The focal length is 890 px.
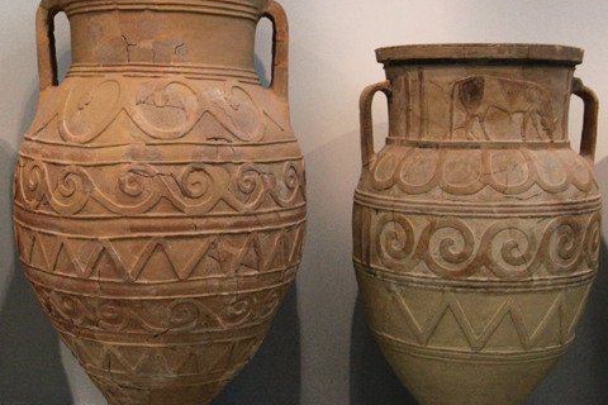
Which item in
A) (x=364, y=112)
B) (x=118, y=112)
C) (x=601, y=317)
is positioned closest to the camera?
(x=118, y=112)

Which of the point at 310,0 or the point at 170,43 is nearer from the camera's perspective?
the point at 170,43

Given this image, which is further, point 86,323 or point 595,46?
point 595,46

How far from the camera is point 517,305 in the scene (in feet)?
7.00

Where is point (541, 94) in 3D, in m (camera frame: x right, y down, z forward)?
(0.55, -0.26, 2.16)

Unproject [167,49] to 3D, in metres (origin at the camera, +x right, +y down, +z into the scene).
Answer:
(-0.31, -0.35, 1.97)

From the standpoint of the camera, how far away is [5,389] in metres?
2.55

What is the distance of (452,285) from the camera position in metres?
2.12

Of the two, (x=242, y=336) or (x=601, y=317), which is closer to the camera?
(x=242, y=336)

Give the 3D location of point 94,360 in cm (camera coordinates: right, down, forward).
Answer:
(-49, 37, 205)

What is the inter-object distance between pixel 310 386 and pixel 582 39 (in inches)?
49.9

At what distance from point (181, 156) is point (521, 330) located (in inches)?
34.9

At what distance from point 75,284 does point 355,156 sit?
0.97 meters

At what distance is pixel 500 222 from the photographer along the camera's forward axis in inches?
82.4

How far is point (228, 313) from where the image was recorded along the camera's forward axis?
202 centimetres

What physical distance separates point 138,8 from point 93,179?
41 cm

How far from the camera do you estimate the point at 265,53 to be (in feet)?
8.35

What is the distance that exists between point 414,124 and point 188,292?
692mm

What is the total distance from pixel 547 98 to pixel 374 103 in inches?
21.8

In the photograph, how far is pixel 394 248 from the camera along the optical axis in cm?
217

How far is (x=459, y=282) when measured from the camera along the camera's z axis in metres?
2.11

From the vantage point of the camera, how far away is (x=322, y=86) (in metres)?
2.56

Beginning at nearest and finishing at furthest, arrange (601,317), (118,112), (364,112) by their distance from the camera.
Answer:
(118,112) → (364,112) → (601,317)
